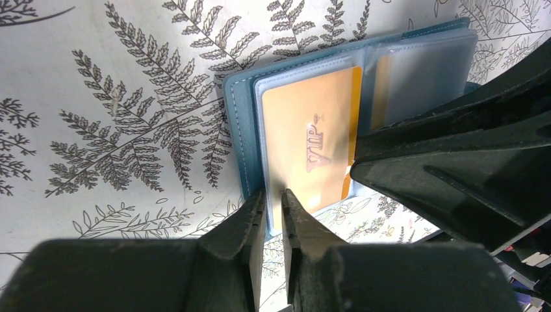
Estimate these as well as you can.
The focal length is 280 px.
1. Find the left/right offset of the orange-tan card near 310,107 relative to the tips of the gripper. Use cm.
Should be 1.8 cm to the right.
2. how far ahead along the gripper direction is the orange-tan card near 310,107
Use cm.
I'd say 2.0 cm.
